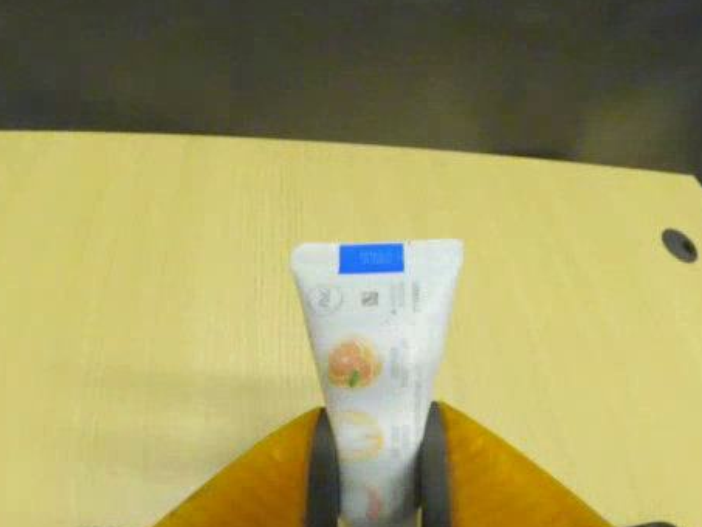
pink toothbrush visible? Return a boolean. False
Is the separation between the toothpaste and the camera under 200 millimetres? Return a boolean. True
